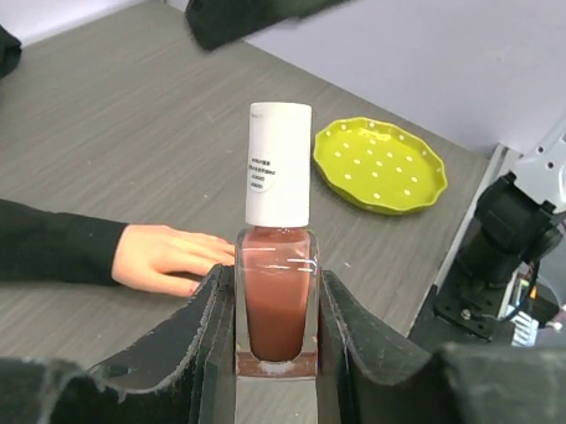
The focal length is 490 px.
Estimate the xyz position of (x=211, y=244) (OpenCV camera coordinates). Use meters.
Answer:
(-0.076, 0.035, 0.522)

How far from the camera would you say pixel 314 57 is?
0.88m

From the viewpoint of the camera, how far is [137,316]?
47.4 centimetres

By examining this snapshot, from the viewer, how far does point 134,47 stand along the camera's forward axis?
0.81 metres

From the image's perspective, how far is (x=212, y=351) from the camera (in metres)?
0.09

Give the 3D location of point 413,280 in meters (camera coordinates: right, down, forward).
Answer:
(0.155, 0.081, 0.574)

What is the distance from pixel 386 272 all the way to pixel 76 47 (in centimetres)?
59.9

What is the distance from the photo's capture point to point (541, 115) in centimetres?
75.3

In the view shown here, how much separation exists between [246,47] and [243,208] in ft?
1.34

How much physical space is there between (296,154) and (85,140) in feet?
1.94

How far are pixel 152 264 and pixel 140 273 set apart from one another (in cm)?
1.4

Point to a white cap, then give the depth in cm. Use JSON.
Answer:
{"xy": [278, 165], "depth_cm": 10.9}

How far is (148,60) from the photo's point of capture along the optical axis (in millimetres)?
796

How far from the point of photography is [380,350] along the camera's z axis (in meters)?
0.09

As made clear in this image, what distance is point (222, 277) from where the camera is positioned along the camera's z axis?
5.42 inches

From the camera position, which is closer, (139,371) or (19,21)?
(139,371)

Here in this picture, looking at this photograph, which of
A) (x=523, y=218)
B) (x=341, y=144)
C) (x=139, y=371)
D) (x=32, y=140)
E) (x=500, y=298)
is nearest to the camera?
(x=139, y=371)

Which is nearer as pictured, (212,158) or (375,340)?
(375,340)
